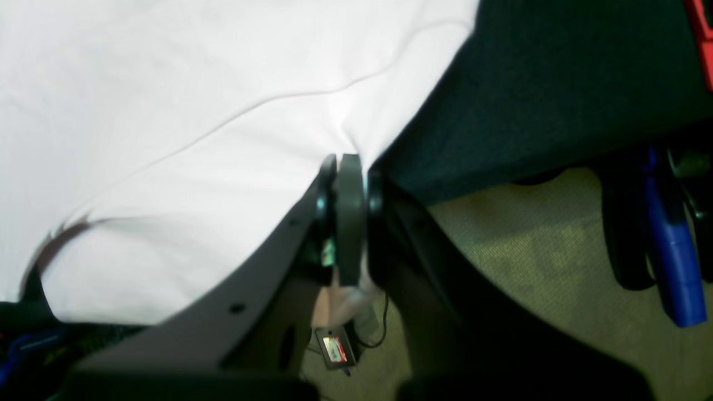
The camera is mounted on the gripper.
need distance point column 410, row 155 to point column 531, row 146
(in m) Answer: 0.05 metres.
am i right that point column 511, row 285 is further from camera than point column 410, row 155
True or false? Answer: True.
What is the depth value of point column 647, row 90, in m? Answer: 0.11 metres.
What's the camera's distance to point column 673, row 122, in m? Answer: 0.11 metres.
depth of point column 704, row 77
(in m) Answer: 0.10 metres.
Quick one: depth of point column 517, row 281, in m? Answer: 0.81 metres.
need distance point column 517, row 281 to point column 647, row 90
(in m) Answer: 0.81 metres.
